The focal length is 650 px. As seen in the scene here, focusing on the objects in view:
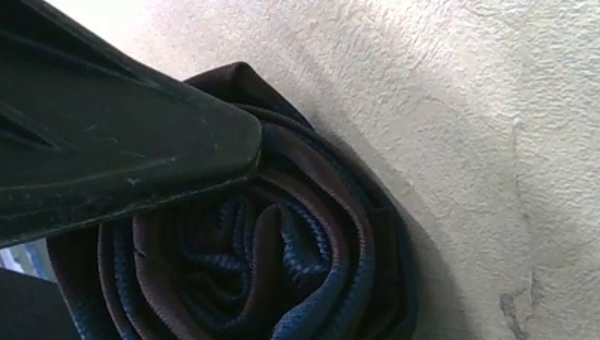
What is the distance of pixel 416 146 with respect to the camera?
0.125 metres

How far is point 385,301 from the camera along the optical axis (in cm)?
12.3

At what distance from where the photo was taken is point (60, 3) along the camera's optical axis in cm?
27.1

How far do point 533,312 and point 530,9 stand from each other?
0.165 ft

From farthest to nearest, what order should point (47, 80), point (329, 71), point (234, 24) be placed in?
point (234, 24), point (329, 71), point (47, 80)

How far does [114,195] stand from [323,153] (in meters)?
0.048

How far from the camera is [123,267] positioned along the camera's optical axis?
4.64 inches

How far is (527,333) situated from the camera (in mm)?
115

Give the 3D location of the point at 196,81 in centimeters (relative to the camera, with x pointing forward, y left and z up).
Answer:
(15.3, 2.4, 2.1)

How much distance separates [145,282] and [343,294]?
0.118ft

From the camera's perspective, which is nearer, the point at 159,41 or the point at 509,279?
the point at 509,279

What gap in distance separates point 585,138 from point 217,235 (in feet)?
0.218

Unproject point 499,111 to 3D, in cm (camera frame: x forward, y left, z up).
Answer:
(10.8, -3.2, 0.9)

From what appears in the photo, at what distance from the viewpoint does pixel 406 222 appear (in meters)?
0.133

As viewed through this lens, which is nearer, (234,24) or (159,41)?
(234,24)

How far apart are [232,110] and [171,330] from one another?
4.2 centimetres

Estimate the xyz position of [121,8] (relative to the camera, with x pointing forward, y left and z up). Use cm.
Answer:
(22.1, 6.1, 5.5)

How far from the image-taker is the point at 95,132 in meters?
0.110

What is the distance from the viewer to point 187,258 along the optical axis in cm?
12.4

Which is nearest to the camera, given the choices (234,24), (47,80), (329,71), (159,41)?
(47,80)

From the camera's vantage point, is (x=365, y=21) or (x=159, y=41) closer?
(x=365, y=21)

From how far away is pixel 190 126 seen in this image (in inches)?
4.62

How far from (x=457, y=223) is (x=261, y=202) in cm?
3.7
